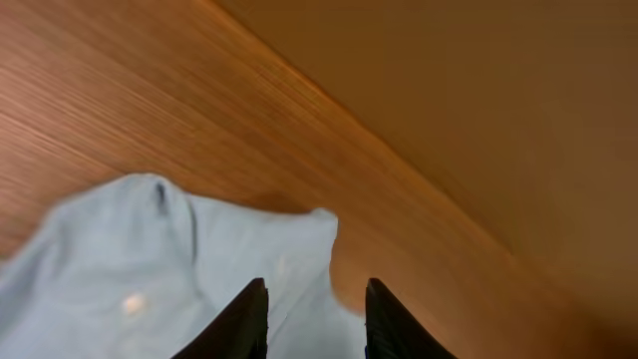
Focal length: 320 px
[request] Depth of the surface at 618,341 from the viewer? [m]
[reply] 0.50
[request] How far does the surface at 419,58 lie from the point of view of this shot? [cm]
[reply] 25
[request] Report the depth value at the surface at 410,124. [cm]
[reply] 32
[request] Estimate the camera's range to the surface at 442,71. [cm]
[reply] 25
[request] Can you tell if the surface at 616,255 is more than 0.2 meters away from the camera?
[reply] Yes.
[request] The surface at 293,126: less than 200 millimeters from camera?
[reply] No.
